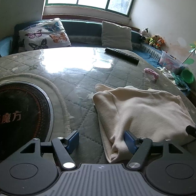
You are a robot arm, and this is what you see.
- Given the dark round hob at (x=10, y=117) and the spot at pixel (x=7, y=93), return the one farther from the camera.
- The spot at pixel (x=7, y=93), I'd say.
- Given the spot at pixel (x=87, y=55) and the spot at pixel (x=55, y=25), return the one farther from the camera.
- The spot at pixel (x=55, y=25), I'd say.
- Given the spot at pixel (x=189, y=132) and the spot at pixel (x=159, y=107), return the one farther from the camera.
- The spot at pixel (x=159, y=107), I'd say.
